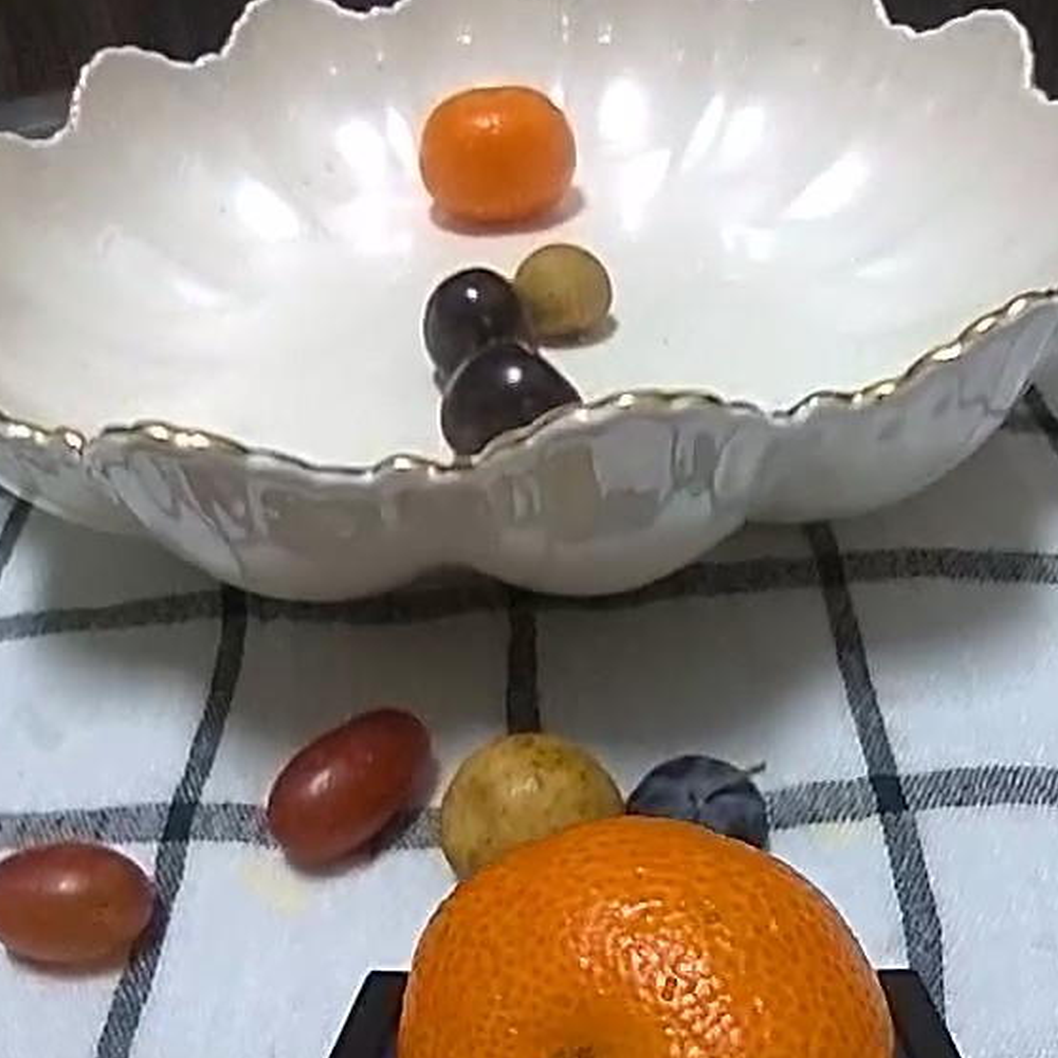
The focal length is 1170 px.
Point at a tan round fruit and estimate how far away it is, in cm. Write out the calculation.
Location: (524, 785)
Endpoints: (440, 826), (594, 760)
Size in the image = √((594 − 440)² + (826 − 760)²) = 168 px
Physical size ≈ 2.4 cm
Depth = focal length × physical size ÷ size in the image = 1170 × 2.4 ÷ 168 = 16.7 cm
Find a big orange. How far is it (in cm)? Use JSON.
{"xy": [649, 1051], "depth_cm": 9.0}
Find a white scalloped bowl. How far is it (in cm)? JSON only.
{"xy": [850, 230], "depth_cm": 29.7}
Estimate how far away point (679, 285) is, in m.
0.290
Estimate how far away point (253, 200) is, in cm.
31.0
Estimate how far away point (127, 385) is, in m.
0.253
